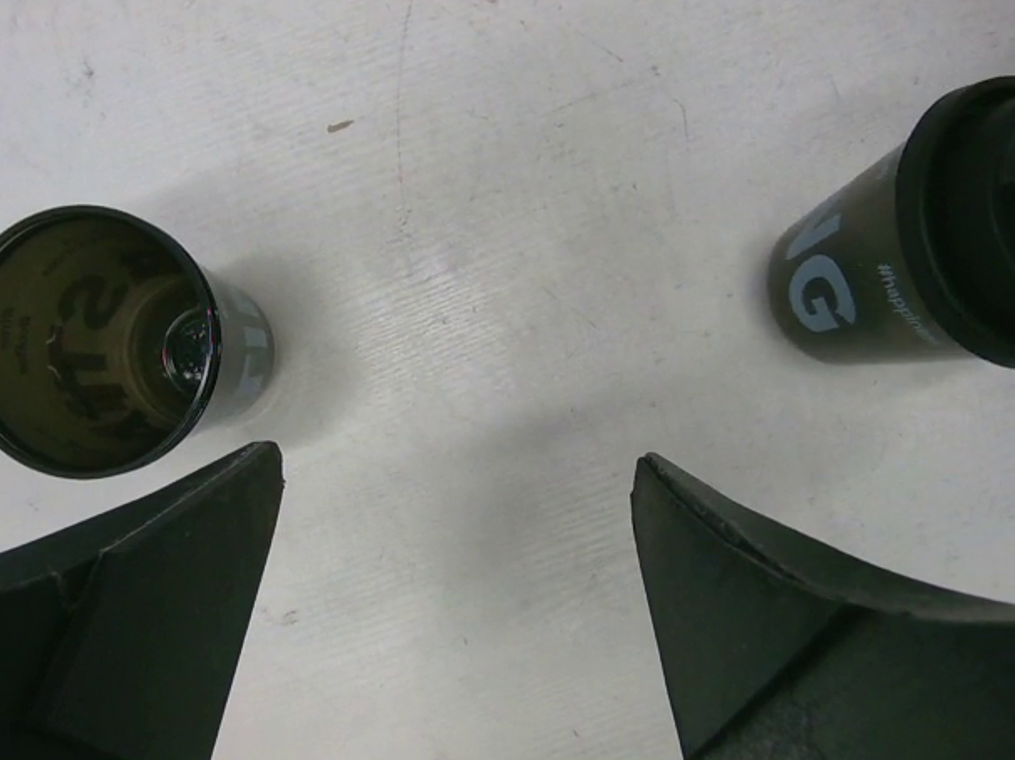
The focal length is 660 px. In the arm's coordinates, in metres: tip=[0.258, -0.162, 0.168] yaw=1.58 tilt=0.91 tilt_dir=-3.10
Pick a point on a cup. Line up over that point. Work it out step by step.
Cup: at (97, 345)
Going straight down, the gripper lands at: (481, 431)
Error right in the picture ≈ -0.159 m
Error up in the picture ≈ 0.035 m
Picture right, in the arm's axes = (cos(yaw), sin(yaw)) = (cos(1.58), sin(1.58)) = (-0.009, 1.000)
Picture up, in the arm's axes = (-sin(yaw), cos(yaw)) = (-1.000, -0.009)
Move = error right × picture right + error up × picture up = -0.159 × (-0.009, 1.000) + 0.035 × (-1.000, -0.009) = (-0.034, -0.159) m
Target = tip + move = (0.258, -0.162) + (-0.034, -0.159) = (0.224, -0.321) m
Distance to move = √((-0.034)² + (-0.159)²) = 0.163 m
Lined up before the move (within 0.02 m)? 0.163 ≥ 0.02, so no
